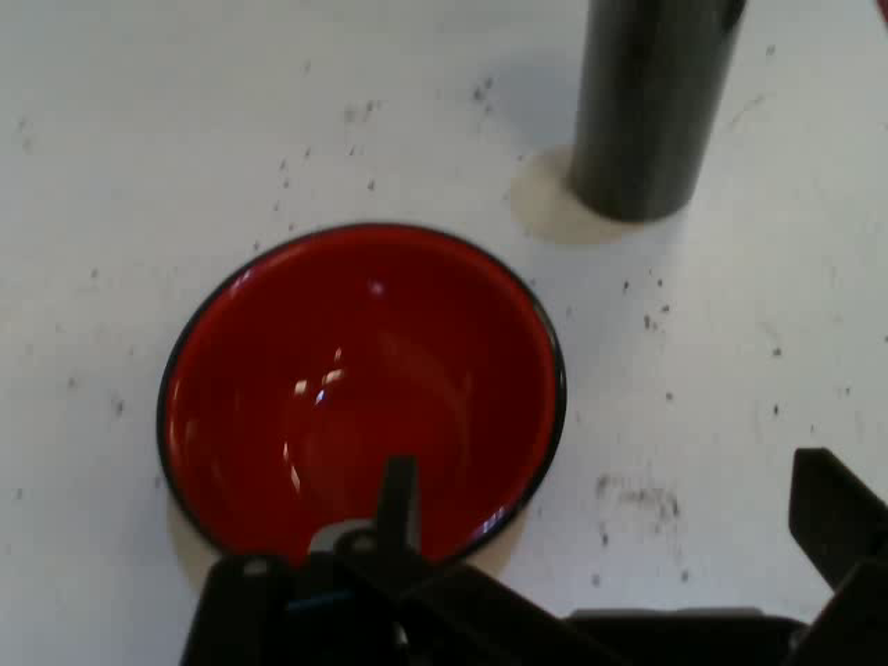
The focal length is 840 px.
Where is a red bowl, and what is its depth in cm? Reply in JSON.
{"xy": [365, 343], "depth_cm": 38.4}
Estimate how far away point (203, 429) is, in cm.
33.7
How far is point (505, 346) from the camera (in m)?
0.35
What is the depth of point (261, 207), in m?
0.45
